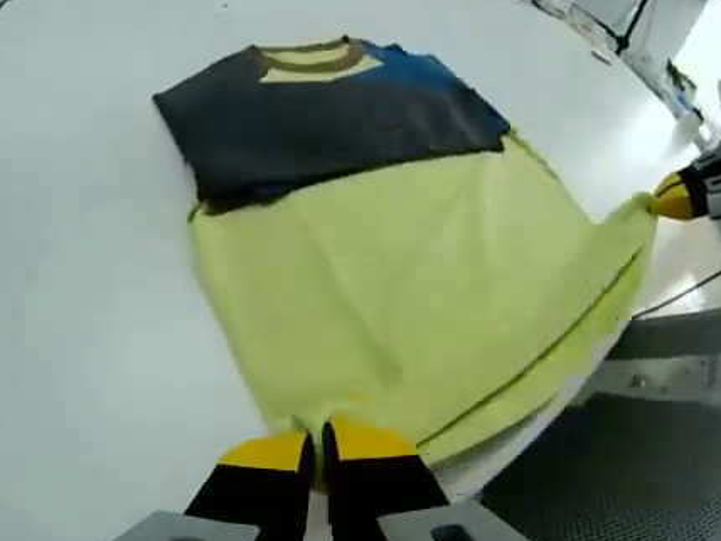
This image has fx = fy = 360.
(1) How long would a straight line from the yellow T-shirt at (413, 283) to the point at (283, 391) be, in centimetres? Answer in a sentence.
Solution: The distance of the yellow T-shirt at (413, 283) from the point at (283, 391) is about 10.0 cm.
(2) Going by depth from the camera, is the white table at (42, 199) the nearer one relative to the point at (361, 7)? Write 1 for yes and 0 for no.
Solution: 1
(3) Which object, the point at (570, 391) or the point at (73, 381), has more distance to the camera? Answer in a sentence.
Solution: Measured from the camera, the farther of the point at (570, 391) and the point at (73, 381) is the point at (570, 391).
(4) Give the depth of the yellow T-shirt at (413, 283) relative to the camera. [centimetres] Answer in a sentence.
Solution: Relative to the camera, the yellow T-shirt at (413, 283) sits at a depth of 22.0 cm.
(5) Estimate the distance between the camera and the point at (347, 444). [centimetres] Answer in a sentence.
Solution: The distance between the lens and the point at (347, 444) is 9.3 cm.
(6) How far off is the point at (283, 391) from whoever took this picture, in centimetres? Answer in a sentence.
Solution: The camera's distance to the point at (283, 391) comes out to 17.7 cm.
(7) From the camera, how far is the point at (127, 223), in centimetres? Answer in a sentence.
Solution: From the viewpoint of this photo, the point at (127, 223) is 19.7 cm away.
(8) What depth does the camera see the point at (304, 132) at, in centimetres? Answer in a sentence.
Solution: The camera's distance to the point at (304, 132) comes out to 26.4 cm.
